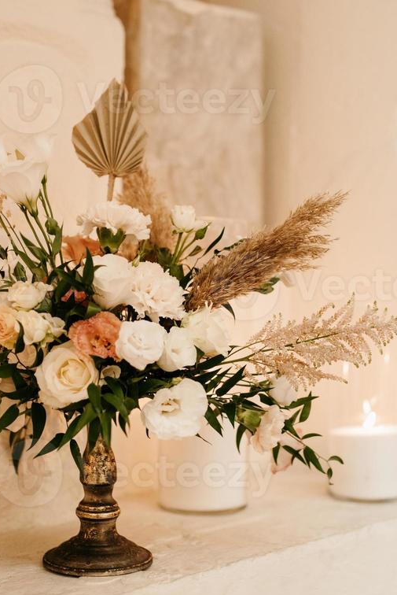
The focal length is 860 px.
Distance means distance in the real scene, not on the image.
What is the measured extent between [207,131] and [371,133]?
277 millimetres

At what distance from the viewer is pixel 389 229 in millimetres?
1425

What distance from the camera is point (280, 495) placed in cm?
140

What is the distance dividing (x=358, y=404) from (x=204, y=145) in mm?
510

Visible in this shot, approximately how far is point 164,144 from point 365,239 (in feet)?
1.22

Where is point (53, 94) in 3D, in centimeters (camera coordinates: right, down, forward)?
(-21, -30, 124)

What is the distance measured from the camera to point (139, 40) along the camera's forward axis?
141 centimetres

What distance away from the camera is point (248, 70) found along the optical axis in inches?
60.3

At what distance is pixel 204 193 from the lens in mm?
1488

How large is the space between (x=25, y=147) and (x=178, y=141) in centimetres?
54

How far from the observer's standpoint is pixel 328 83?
1.50 m

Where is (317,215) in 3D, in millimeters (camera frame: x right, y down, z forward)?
(131, -90, 949)

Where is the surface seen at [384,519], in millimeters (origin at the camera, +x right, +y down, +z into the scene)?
(269, 322, 1254)

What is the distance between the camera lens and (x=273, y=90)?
5.23ft

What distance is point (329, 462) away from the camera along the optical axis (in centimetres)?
146

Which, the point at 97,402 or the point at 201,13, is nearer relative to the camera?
the point at 97,402

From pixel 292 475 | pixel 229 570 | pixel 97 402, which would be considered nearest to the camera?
pixel 97 402

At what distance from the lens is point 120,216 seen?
3.10ft

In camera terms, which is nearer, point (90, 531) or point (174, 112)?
point (90, 531)

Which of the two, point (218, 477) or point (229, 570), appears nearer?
point (229, 570)

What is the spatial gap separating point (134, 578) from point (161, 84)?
0.81 meters

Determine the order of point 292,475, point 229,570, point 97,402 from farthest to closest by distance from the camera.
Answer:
point 292,475 → point 229,570 → point 97,402

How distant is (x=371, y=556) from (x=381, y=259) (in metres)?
0.48
